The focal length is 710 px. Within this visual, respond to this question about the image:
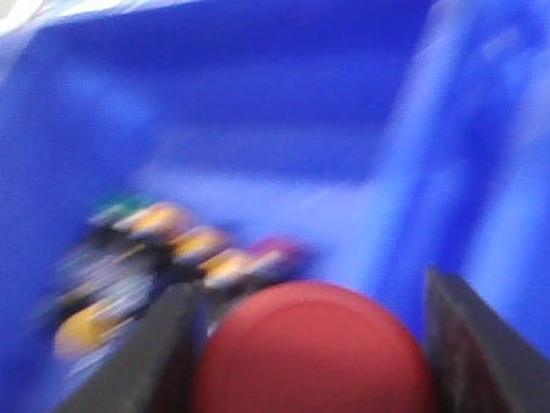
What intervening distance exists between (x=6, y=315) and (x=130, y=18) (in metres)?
0.268

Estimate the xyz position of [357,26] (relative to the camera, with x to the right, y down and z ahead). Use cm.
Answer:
(4.7, -10.3, 39.9)

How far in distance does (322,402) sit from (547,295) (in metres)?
0.170

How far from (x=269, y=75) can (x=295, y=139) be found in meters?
0.081

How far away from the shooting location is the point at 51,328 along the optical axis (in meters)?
0.588

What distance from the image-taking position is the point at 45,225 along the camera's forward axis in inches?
24.35

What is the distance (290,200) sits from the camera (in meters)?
0.537

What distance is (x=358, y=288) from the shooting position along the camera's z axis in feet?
0.857

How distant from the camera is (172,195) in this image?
0.627 metres

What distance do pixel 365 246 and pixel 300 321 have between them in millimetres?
170

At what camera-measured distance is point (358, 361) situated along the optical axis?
100 millimetres

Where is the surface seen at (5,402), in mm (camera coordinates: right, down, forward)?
(-218, 156, 606)

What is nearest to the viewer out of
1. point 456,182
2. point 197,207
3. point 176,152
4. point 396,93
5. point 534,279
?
point 534,279

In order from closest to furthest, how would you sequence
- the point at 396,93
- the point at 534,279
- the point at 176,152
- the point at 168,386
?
the point at 168,386 → the point at 534,279 → the point at 396,93 → the point at 176,152

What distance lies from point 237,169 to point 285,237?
3.73 inches

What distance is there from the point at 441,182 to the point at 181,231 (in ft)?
1.063

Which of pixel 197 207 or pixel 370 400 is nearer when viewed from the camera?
pixel 370 400

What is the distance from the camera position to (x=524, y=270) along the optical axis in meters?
0.231

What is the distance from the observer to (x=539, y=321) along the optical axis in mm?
239

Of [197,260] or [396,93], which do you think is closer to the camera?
[396,93]

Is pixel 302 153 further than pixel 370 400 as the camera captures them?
Yes

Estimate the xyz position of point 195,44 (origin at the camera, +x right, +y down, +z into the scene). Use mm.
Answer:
(-56, -114, 495)

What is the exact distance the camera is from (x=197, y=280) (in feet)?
1.744
